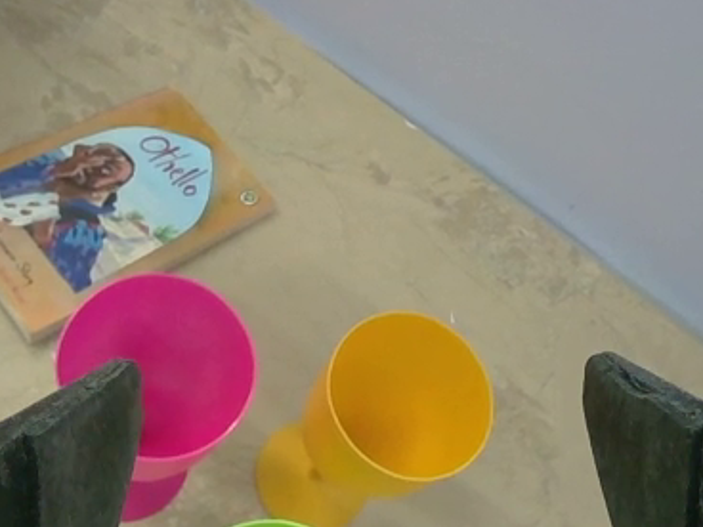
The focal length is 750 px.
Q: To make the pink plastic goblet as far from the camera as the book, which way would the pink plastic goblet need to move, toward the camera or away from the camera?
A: away from the camera
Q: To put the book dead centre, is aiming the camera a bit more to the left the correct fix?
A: yes
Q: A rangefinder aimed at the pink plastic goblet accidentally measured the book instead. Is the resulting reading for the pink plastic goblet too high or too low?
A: too high
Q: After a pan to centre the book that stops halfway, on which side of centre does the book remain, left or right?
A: left
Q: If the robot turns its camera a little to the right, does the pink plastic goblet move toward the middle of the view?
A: no
